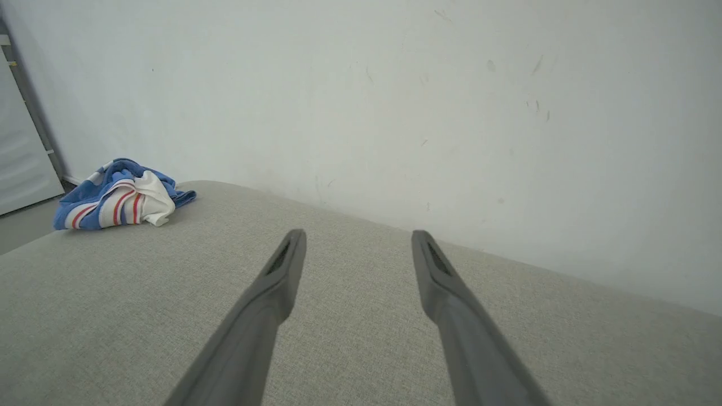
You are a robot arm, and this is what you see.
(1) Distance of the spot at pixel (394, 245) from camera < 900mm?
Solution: yes
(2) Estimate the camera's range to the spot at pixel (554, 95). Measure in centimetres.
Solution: about 40.1cm
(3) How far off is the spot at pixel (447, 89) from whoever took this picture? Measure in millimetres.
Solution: about 461mm
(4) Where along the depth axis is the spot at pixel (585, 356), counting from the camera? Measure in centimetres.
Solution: about 26.2cm
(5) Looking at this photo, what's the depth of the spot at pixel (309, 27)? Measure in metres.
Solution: about 0.516m
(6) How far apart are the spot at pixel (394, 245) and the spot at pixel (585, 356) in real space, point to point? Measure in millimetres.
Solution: about 247mm
